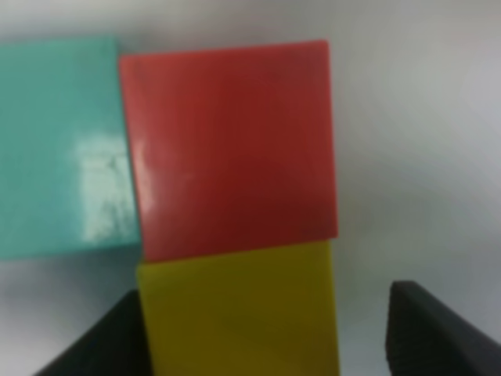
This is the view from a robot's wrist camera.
Depth aside, aligning with the red cube @ column 231, row 144 needs a move of 0.8cm to the left and 4.6cm up.
The in-plane displacement between the gripper axis and the yellow cube @ column 239, row 309 amounts to 0.7cm to the left and 1.3cm up.
Judging by the wrist camera, the tool tip reaches alignment with the teal cube @ column 63, row 144 by moving up.
The TCP must translate sideways to align with the teal cube @ column 63, row 144, by 4.3cm to the left.
